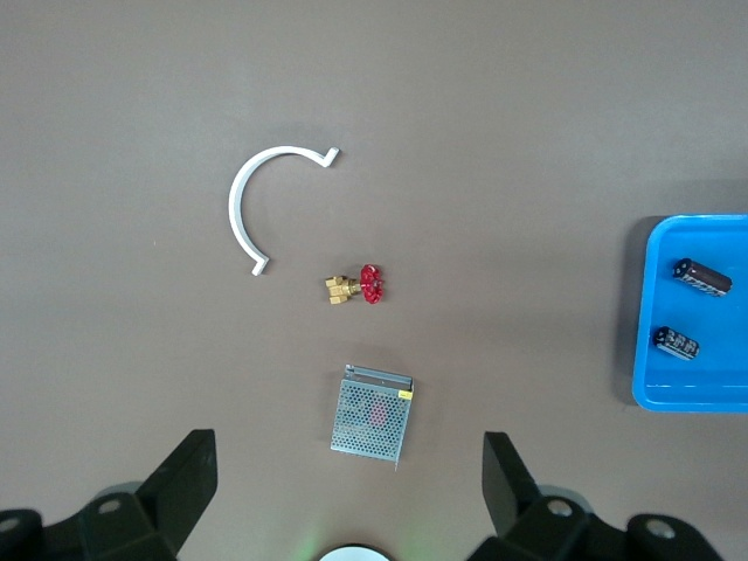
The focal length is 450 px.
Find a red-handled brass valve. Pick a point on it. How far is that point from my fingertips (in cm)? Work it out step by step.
Where the fingertips would meet: at (349, 456), depth ≈ 16.4 cm
Red-handled brass valve: at (341, 286), depth ≈ 60.8 cm
Forward = object depth - fingertip depth = 60.8 - 16.4 = 44.4 cm
Right of the fingertips ≈ -3.8 cm
Down from the fingertips ≈ -6.0 cm
Distance = √(forward² + right² + down²) = √(44.4² + (-3.8)² + (-6.0)²) = 45.0 cm
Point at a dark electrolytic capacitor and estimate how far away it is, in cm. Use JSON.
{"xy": [666, 339], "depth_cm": 58.8}
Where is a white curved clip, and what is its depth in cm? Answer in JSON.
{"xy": [242, 178], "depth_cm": 59.2}
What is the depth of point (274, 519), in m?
0.713
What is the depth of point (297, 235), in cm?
62.1
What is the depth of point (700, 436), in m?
0.643
